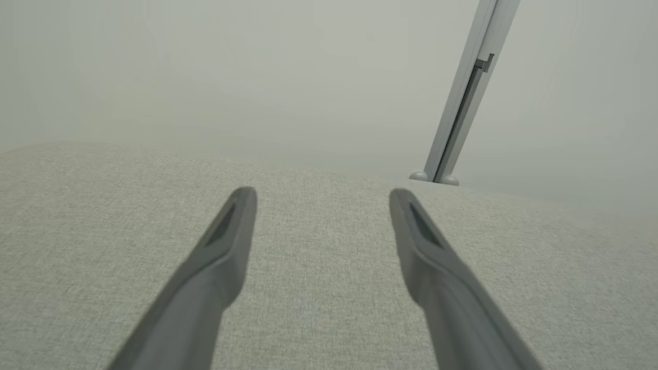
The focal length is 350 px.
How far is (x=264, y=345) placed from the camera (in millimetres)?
219

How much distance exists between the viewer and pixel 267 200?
359 mm

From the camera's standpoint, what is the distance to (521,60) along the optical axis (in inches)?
25.32

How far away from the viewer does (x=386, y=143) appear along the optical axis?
733mm

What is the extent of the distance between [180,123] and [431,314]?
740mm

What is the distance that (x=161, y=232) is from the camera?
11.55 inches

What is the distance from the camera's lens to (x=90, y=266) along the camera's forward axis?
0.253m

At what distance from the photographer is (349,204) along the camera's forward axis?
37.4cm

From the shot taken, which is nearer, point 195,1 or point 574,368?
point 574,368

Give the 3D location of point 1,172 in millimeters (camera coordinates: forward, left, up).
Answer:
(353, 338, 13)

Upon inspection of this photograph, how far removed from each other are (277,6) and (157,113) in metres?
0.326

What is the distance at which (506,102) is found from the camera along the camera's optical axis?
68.5 cm

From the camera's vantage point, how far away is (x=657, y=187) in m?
0.771

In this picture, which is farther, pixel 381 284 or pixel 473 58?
pixel 473 58

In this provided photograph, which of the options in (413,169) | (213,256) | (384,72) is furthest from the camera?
(413,169)

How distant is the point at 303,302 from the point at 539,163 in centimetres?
70.3

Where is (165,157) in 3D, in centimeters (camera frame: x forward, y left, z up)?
(41.7, 19.4, 3.2)

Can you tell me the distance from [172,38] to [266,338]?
1.988 feet

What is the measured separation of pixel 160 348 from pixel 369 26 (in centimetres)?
64.6

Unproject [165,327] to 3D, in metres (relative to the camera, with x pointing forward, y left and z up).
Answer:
(0.066, 0.030, -0.026)

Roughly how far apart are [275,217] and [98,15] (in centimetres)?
57.4

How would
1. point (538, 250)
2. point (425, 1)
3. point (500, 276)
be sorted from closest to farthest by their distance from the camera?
1. point (500, 276)
2. point (538, 250)
3. point (425, 1)

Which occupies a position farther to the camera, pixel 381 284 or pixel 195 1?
pixel 195 1
